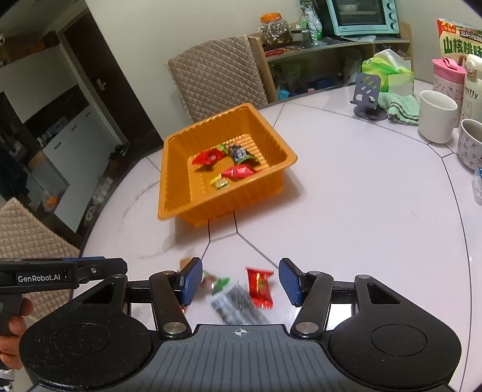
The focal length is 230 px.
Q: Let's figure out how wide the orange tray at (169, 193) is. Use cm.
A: I'd put it at 21.7 centimeters.
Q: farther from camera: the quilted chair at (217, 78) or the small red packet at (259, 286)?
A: I think the quilted chair.
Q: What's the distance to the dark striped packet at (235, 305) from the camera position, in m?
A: Maybe 0.238 meters.
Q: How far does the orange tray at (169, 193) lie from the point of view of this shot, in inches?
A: Maybe 14.1 inches.
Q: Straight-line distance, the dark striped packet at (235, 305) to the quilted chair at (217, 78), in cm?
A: About 109.9 centimeters.
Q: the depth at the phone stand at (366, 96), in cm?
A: The depth is 38.7 centimeters.
